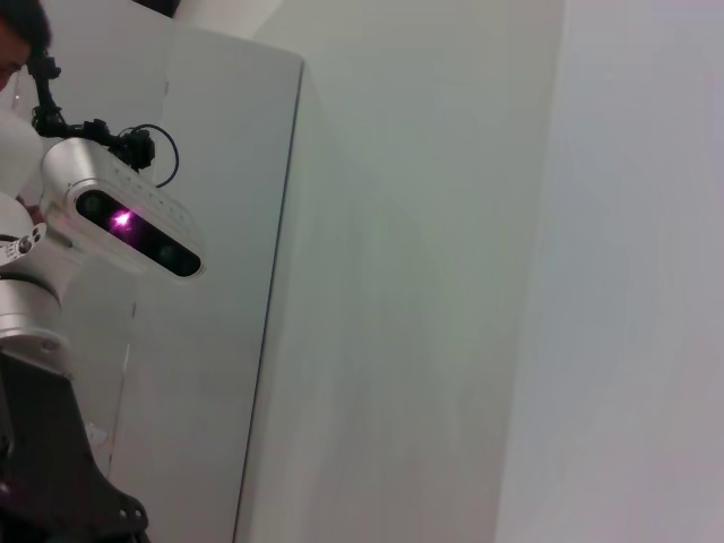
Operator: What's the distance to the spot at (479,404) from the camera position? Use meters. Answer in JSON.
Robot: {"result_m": 1.016}
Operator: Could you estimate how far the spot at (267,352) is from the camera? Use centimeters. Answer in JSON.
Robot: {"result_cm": 171.8}
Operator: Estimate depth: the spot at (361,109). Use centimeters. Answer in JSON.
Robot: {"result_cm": 146.0}
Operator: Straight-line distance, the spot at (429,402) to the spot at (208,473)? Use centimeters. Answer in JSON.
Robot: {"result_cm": 79.9}
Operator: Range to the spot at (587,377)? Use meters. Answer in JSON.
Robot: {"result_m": 0.658}
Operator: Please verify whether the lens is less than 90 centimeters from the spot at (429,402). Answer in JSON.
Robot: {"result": false}
